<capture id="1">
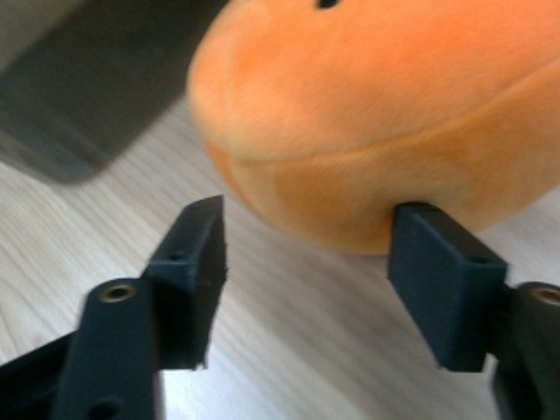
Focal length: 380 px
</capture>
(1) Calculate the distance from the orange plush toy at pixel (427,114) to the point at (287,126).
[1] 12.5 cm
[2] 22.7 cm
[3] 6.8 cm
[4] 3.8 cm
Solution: 4
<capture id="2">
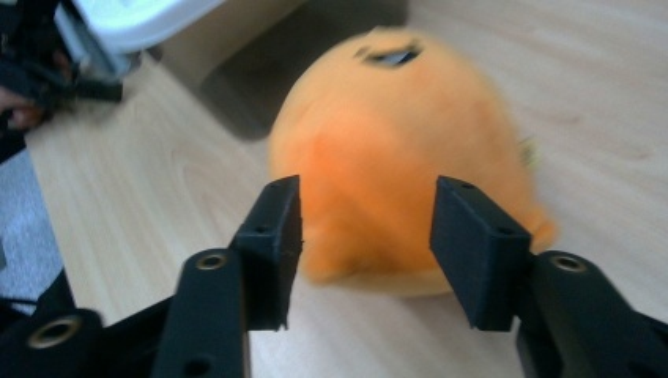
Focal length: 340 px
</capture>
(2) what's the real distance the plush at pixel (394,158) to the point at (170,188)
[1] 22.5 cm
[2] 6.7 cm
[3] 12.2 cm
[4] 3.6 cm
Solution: 1
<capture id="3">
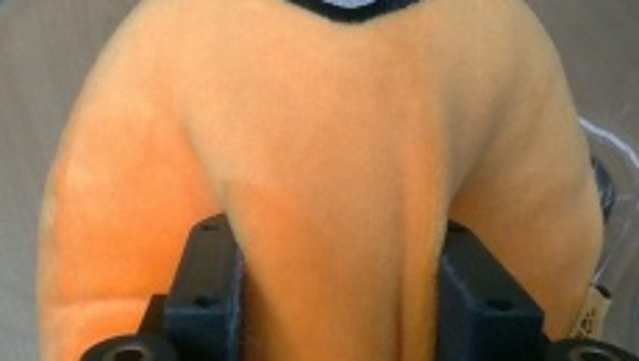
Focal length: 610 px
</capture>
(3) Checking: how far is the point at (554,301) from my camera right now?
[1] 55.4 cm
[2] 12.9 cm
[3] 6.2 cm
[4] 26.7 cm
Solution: 2
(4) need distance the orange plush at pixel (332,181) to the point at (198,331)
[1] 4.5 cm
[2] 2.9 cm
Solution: 2
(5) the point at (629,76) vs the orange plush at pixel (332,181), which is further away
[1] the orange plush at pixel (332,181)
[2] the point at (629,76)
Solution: 2
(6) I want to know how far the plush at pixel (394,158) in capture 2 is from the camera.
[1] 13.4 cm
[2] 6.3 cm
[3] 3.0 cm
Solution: 1
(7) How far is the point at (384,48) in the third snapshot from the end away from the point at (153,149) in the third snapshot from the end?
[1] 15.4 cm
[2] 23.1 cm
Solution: 1
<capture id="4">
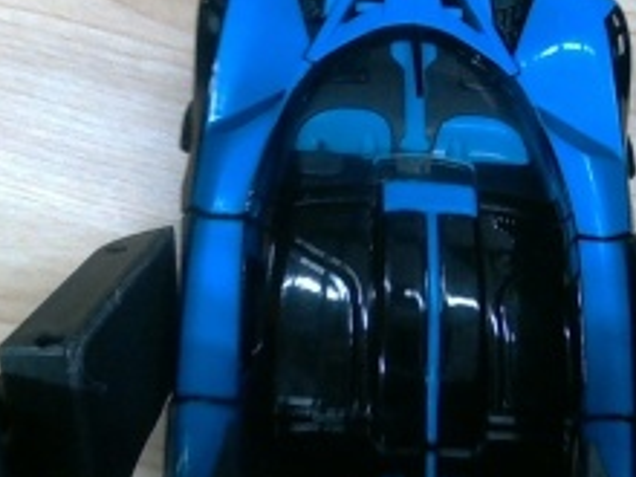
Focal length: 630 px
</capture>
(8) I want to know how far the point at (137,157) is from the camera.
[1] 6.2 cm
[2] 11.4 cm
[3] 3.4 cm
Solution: 2
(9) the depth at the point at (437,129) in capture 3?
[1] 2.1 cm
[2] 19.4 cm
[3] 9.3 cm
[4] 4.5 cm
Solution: 3
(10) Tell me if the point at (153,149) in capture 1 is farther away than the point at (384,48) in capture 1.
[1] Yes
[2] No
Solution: 1
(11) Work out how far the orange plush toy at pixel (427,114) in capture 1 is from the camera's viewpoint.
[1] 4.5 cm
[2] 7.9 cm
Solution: 2
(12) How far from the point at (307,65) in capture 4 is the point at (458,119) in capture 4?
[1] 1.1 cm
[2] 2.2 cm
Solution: 2
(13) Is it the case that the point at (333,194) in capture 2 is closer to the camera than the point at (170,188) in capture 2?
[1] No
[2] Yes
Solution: 2
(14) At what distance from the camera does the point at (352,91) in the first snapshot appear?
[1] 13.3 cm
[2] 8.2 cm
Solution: 2
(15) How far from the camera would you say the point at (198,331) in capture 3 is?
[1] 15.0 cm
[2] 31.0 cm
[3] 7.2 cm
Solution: 3
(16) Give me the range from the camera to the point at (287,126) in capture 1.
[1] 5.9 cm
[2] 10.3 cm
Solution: 2
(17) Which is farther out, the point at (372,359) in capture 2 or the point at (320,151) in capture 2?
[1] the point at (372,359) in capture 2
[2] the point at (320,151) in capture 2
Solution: 1
